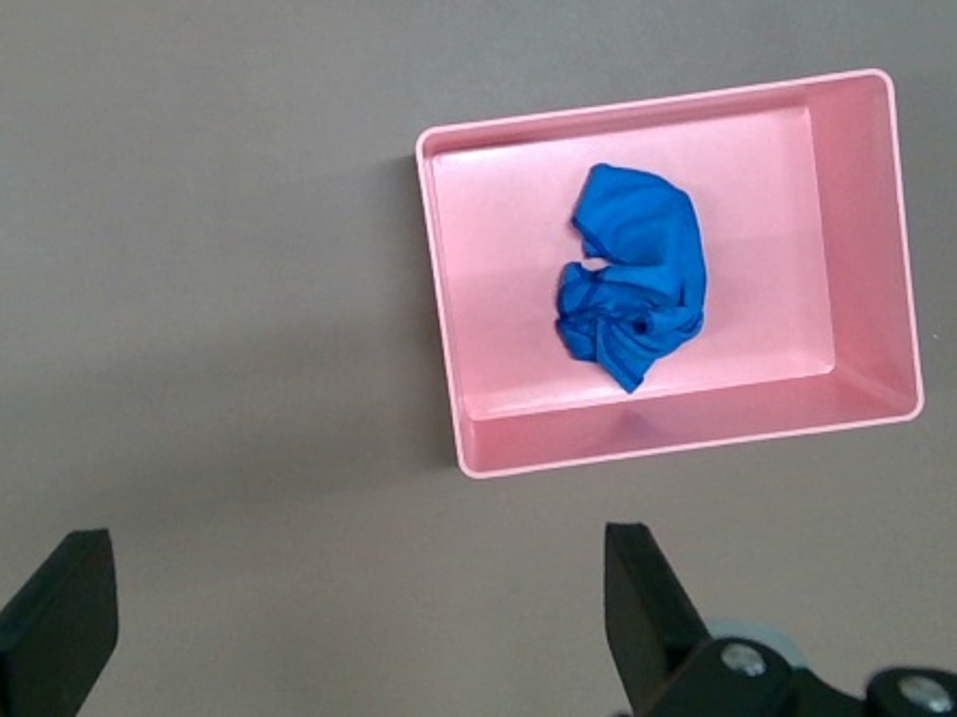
The pink bin at (788, 166) is where the cloth at (627, 312) has to end up. Which way does it move, left or right?
A. right
B. left
=> A
Considering the gripper fingers open to 23 cm, is the cloth at (627, 312) narrow enough to fit between them?
A. No
B. Yes
=> B
Where is the pink bin at (788, 166) vertically in the frame compared to the cloth at (627, 312), up or down?
A. up
B. down
=> A
